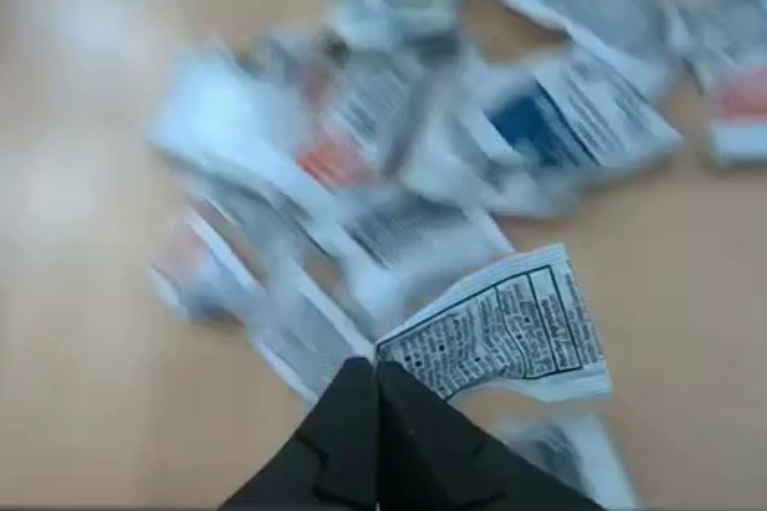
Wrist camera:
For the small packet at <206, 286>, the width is 3cm.
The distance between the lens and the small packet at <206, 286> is 21cm.
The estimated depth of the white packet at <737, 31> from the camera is 16cm.
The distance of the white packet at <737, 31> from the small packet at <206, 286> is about 18cm.
